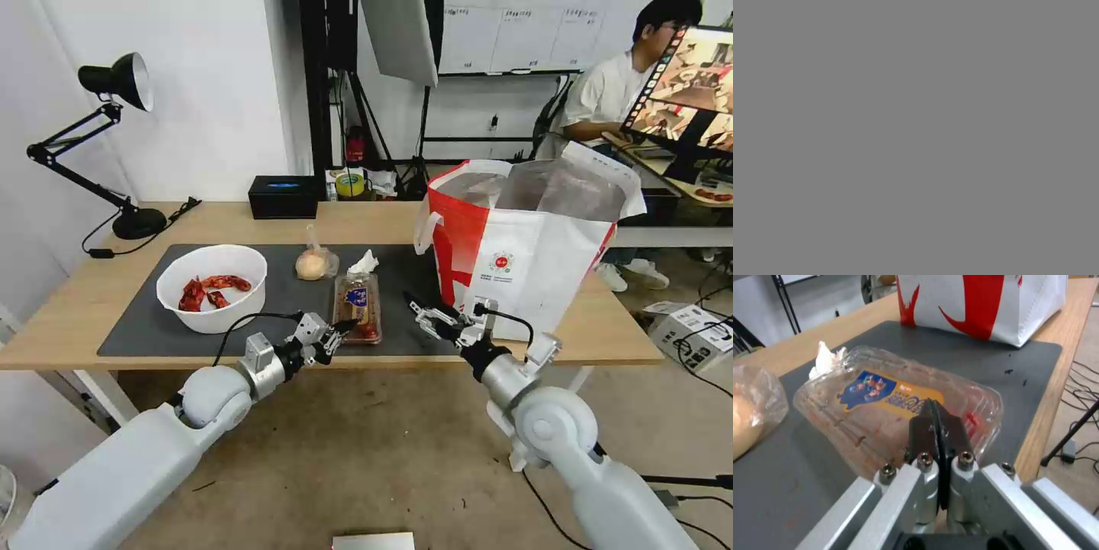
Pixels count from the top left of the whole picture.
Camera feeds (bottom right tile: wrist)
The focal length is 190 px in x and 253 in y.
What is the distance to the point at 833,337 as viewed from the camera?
1.526 ft

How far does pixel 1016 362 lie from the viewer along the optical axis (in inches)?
9.66

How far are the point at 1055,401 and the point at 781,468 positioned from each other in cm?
28.3

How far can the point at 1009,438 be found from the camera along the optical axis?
0.16 meters

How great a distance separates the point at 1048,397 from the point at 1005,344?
11.1 centimetres

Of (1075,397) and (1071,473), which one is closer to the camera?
(1071,473)

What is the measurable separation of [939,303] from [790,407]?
26.2 centimetres

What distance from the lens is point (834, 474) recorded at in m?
0.17

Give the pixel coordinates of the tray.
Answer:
(896, 409)

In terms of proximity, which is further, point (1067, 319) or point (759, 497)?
point (1067, 319)

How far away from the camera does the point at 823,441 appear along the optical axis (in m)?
0.20

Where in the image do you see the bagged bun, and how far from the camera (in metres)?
(752, 409), 0.208 metres

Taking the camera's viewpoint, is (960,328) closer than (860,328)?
Yes

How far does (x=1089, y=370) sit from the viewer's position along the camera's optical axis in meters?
1.48

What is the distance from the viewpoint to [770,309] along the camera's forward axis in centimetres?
224.9

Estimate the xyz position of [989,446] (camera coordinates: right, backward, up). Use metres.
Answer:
(0.065, -0.162, -0.022)

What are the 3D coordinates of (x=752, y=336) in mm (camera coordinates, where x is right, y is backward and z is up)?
(-1472, -1653, 515)

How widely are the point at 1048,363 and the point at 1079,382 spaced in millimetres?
1603

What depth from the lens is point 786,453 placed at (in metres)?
0.20

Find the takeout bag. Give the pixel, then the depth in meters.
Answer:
(984, 302), 0.262 meters

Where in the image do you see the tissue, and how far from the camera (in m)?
[824,357], 0.282 m
